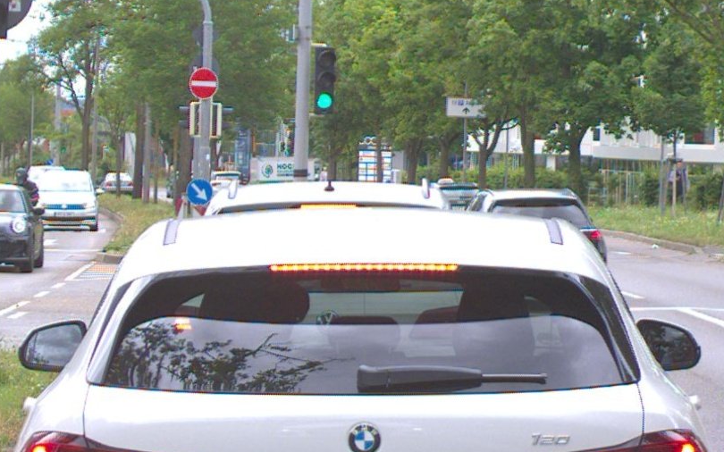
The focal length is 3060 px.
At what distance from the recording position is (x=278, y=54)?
6823 cm

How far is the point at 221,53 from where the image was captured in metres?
65.1

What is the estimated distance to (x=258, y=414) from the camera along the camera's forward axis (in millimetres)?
6819

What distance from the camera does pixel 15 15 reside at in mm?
22820

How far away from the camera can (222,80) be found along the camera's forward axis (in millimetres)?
58966

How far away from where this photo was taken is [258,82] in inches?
2640
